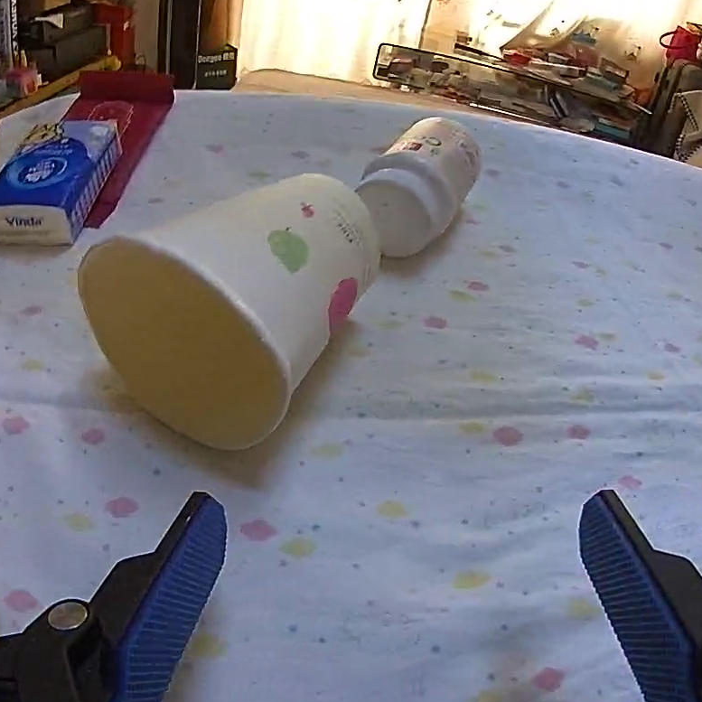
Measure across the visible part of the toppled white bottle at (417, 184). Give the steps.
Real size ≈ 4.4 cm
Endpoints: (387, 149), (451, 223)
Size in pixels = √((451 - 387)² + (223 - 149)²) = 98 px
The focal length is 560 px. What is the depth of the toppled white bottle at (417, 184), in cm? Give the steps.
Depth = focal length × real size / size in pixels = 560 × 4.4 / 98 = 25.1 cm
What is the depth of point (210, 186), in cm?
27.2
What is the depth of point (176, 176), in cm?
27.4
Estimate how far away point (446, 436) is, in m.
0.187
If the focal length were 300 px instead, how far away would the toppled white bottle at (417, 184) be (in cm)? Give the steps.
Depth = focal length × real size / size in pixels = 300 × 4.4 / 98 = 13.5 cm
